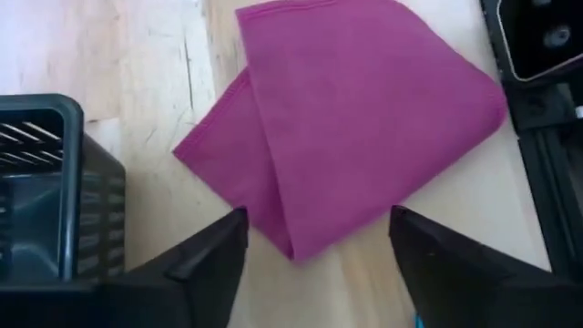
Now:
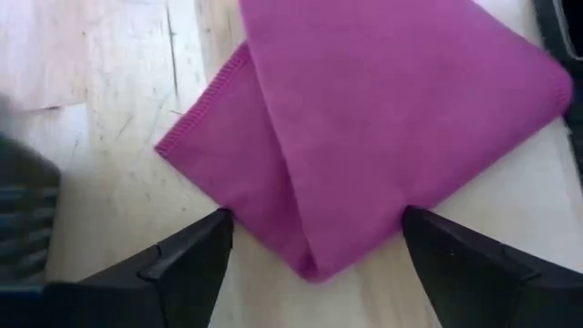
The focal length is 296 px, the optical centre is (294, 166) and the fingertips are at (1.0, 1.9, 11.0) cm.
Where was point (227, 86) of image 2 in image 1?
[232, 101]
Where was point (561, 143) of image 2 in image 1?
[511, 149]
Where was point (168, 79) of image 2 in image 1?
[185, 97]
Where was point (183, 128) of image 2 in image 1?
[195, 137]
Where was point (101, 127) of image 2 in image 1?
[131, 136]
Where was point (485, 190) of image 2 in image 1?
[445, 191]
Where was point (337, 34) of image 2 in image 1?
[318, 60]
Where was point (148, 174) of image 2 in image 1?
[168, 175]
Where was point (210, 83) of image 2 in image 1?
[219, 99]
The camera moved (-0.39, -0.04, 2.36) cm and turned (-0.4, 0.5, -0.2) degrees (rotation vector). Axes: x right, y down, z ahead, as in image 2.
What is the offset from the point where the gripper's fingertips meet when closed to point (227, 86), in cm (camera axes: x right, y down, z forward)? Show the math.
Match in image 1: (232, 101)
Lens distortion: small, but there's too little parallax to triangulate reliably
Depth by eye ≈ 10.3 cm
Right of the camera = (x − centre x) × depth ÷ focal length = (227 − 294) × 10.3 ÷ 296 = -2.3 cm
Down from the camera = (y − centre y) × depth ÷ focal length = (86 − 166) × 10.3 ÷ 296 = -2.8 cm
From the fingertips = (right, down, depth) − fingertips = (-2.3, -2.8, 10.3) − (1.0, 1.9, 11.0) = (-3.3, -4.7, -0.7) cm
Between the fingers? no
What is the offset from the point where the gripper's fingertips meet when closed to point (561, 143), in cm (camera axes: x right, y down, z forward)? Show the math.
Match in image 1: (511, 149)
Lens distortion: small
With the camera's turn undone = (511, 149) rotated by (0.4, -0.5, 0.2) degrees = (507, 148)
Shift in x = 507 − 561 = -54 px
Pixels from centre = 507 − 294 = 213 px
Depth = (focal length × move right − pixels from centre × move ahead) ÷ shift = (296 × (-0.39) − 213 × 2.36) ÷ (-54) = (-115.44 − 502.68) ÷ (-54) = -618.12 ÷ (-54) = 11.4 cm
Right of the camera = (x − centre x) × depth ÷ focal length = (561 − 294) × 11.4 ÷ 296 = 10.3 cm
Down from the camera = (y − centre y) × depth ÷ focal length = (143 − 166) × 11.4 ÷ 296 = -0.9 cm
From the fingertips = (right, down, depth) − fingertips = (10.3, -0.9, 11.4) − (1.0, 1.9, 11.0) = (9.3, -2.8, 0.4) cm
Between the fingers? no
